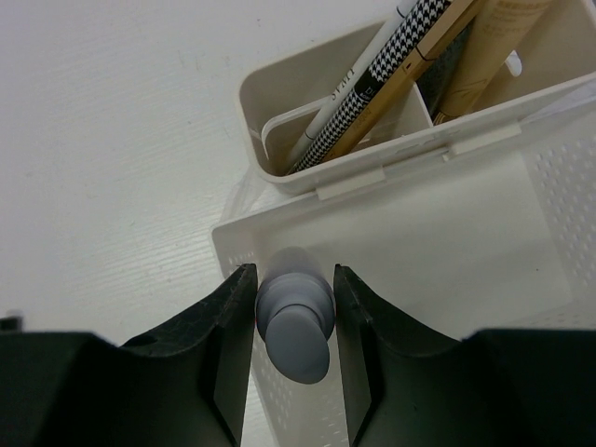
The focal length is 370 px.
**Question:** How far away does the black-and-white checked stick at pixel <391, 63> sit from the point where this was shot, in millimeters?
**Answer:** 127 millimeters

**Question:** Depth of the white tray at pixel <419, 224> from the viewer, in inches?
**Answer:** 9.9 inches

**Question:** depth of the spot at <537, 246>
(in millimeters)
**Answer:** 247 millimeters

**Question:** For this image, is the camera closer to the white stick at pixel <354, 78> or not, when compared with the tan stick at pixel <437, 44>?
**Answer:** No

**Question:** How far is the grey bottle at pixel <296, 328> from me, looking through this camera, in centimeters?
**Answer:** 10.5 centimeters

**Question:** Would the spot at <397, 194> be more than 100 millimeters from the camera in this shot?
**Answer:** Yes

